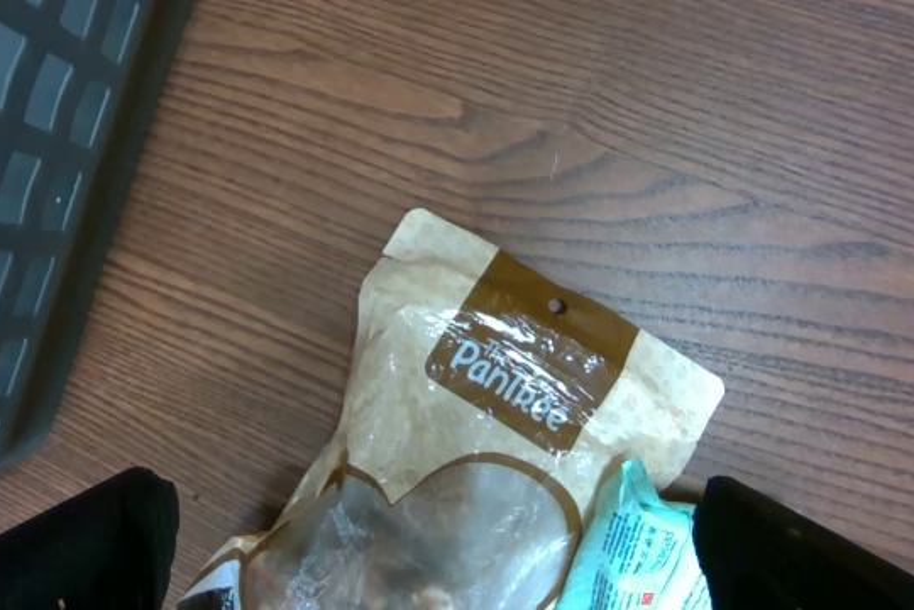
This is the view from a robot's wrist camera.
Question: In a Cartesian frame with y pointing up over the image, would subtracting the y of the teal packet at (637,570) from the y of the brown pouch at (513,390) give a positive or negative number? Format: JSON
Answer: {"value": "positive"}

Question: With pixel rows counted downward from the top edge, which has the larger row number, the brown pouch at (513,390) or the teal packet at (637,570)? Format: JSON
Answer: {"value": "the teal packet"}

